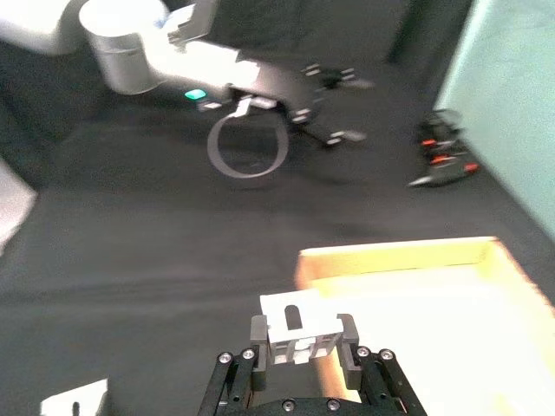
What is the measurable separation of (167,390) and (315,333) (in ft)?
0.527

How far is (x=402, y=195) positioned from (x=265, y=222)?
19.0 centimetres

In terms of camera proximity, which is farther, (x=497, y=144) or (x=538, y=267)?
(x=497, y=144)

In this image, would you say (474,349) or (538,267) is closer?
(474,349)

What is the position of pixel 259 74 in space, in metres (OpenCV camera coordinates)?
(-0.018, -0.141, 0.357)

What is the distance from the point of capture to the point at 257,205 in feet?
1.294

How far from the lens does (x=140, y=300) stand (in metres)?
0.295

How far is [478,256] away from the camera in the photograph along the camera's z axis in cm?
36.1

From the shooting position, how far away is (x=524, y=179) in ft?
2.540

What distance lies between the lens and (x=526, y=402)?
10.75 inches

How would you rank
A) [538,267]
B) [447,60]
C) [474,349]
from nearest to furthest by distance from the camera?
1. [474,349]
2. [538,267]
3. [447,60]

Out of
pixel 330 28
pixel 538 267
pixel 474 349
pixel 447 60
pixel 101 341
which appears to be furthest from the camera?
pixel 447 60

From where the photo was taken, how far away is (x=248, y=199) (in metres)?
0.399

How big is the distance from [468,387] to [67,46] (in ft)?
1.635

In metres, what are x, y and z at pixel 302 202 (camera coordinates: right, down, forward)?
(0.030, -0.008, 0.408)

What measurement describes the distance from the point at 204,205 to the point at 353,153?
23.5 cm

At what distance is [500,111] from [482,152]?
11.0 cm

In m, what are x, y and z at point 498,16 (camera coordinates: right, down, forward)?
(0.553, -0.480, 0.845)

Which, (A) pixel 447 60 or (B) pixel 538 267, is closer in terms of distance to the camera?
(B) pixel 538 267

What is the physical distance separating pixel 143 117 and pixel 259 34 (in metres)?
0.432

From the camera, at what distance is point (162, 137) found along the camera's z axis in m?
0.467

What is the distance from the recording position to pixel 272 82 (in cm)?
35.6

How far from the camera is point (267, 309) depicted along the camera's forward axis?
15.6 centimetres
